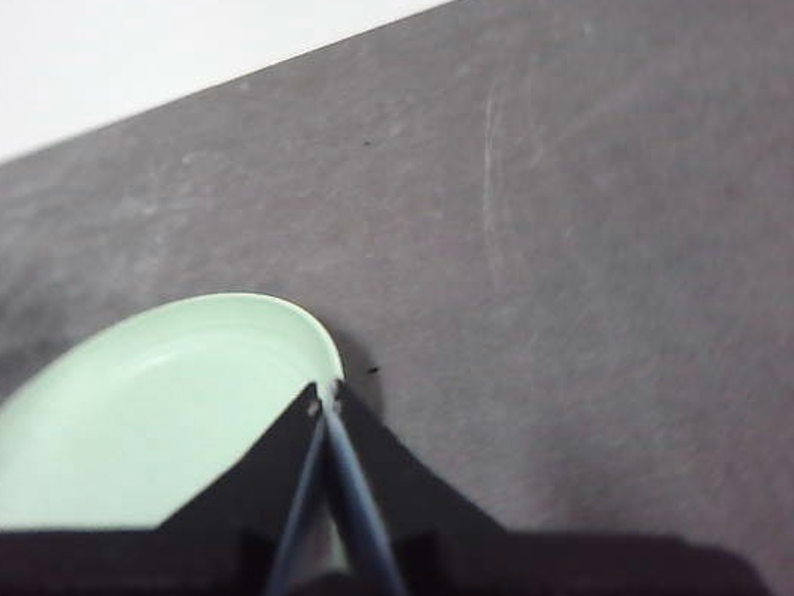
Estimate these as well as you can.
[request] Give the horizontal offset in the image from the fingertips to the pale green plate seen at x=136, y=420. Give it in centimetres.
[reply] Left 9.5 cm.
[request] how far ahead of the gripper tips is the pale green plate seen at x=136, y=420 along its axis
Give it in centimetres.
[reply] About 17.3 cm.
